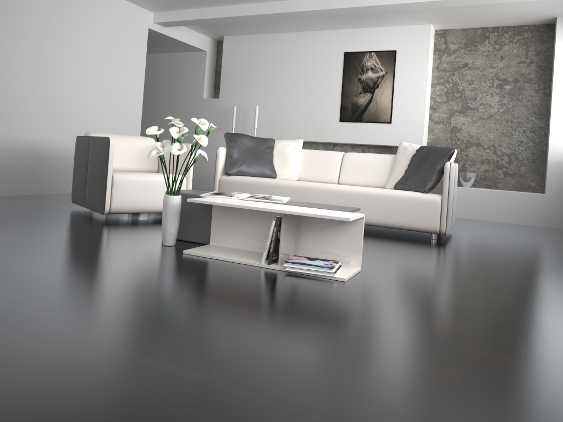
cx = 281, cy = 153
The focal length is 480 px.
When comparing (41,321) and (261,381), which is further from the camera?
(41,321)

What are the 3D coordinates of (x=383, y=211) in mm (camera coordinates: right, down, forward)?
(874, 500, 4150)

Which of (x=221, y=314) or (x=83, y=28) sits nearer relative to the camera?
(x=221, y=314)

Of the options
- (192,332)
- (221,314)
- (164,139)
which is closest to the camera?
(192,332)

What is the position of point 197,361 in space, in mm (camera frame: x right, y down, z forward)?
(-235, 585, 1359)

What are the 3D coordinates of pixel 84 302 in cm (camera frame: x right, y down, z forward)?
(-73, 56, 180)

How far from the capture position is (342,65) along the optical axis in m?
6.91

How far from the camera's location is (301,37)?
23.7ft

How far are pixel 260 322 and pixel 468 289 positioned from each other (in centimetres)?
124

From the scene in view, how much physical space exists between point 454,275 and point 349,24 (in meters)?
4.66

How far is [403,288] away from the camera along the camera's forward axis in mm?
2349

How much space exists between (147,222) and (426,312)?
8.22 ft

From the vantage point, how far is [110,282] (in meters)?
2.08

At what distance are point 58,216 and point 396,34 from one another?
4.81 metres

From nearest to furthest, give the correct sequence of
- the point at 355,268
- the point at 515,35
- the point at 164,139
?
the point at 355,268, the point at 515,35, the point at 164,139

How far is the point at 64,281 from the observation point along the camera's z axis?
205cm

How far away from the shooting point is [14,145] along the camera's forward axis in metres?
5.04

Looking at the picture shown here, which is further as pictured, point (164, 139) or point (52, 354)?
point (164, 139)

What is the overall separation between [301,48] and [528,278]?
511cm

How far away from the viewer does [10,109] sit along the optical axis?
4.98 m

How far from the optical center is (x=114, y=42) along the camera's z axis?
6.18 m

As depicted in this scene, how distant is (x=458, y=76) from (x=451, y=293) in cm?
476

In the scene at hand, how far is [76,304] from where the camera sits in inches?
69.7
